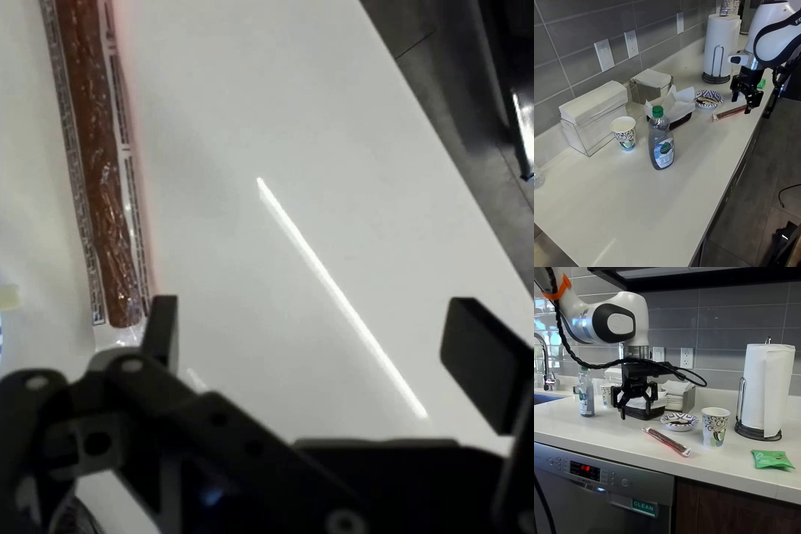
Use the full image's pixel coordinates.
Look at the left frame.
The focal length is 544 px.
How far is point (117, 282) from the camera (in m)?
0.244
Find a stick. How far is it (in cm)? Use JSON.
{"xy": [101, 164], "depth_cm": 22.0}
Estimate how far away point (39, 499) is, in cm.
9.0
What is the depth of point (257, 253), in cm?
24.5
